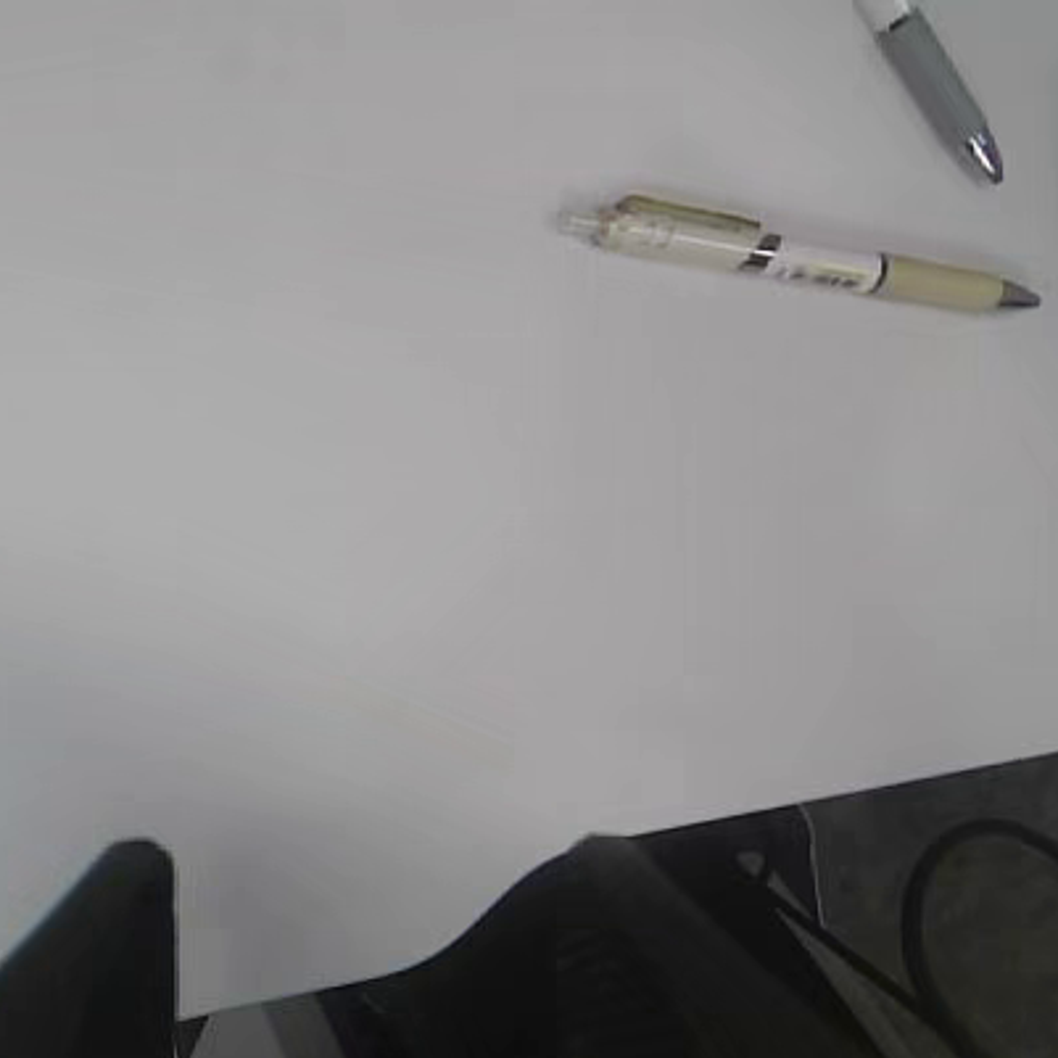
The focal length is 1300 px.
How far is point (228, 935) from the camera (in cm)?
34.9
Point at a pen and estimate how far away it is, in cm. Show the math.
Position in the image: (642, 225)
Edges: (572, 213), (1037, 298)
Span in the image = sqrt((1037 - 572)^2 + (298 - 213)^2) = 473 px
Actual span ≈ 14.1 cm
Depth = focal length * actual span / span in the image = 1300 * 14.1 / 473 = 38.8 cm
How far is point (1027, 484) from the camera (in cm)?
39.2
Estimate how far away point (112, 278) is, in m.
0.34
